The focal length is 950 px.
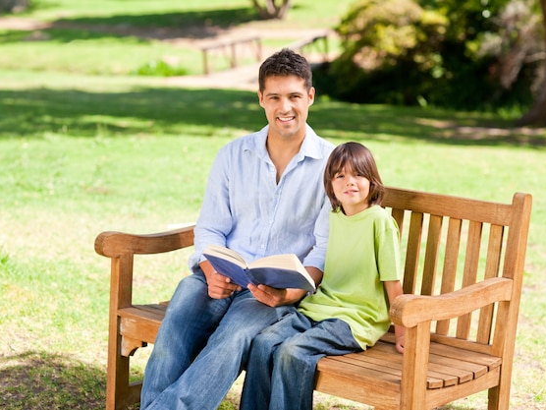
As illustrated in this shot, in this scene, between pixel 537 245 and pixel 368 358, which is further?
pixel 537 245

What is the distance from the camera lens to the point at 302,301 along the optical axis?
399 centimetres

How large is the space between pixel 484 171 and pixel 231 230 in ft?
26.5

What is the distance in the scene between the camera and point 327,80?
80.0 ft

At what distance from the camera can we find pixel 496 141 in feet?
49.9

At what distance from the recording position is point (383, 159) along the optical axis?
1247 cm

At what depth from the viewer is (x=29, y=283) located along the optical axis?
642 centimetres

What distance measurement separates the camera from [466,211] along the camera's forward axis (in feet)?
13.6

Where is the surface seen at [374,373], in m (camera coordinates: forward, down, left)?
(3.57, 0.63, -0.38)

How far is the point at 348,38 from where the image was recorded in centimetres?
2311

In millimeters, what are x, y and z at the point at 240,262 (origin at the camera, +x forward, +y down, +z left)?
(3717, 223, 129)

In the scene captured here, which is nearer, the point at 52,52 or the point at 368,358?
the point at 368,358

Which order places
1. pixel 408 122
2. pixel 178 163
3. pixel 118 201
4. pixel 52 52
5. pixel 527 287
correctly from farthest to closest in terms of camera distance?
pixel 52 52 > pixel 408 122 > pixel 178 163 > pixel 118 201 > pixel 527 287

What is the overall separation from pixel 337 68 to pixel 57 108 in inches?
362

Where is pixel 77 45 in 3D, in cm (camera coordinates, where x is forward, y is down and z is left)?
(2953, -496, 610)

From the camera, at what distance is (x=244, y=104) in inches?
720

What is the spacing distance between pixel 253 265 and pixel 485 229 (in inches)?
230

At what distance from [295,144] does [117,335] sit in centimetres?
120

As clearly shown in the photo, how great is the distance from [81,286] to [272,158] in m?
2.81

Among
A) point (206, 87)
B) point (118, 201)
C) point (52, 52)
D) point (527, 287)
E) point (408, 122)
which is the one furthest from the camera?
point (52, 52)

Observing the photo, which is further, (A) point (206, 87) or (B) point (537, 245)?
(A) point (206, 87)

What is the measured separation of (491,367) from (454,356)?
6.2 inches

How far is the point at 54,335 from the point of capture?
564 centimetres
